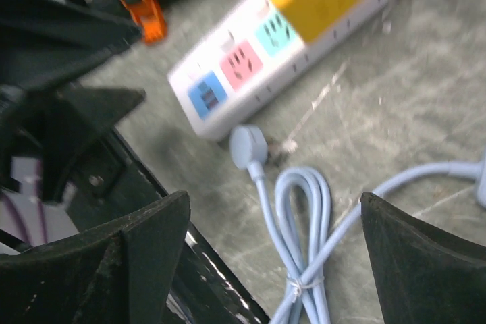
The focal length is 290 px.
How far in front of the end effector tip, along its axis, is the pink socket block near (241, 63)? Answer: 147 mm
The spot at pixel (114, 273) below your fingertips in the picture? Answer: yes
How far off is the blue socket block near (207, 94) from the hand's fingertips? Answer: 156 mm
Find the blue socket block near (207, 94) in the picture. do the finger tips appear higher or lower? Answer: lower
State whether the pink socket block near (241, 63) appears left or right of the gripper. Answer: left
